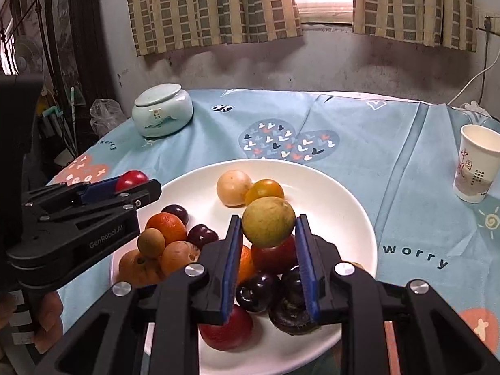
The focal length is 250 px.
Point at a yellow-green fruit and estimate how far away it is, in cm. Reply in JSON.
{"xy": [268, 219], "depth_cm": 10.8}
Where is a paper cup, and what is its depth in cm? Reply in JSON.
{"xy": [484, 148], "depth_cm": 20.0}
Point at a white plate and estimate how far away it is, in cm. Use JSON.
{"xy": [335, 215], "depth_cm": 24.9}
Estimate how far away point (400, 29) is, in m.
0.654
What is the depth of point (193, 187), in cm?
30.4
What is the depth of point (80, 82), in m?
1.184
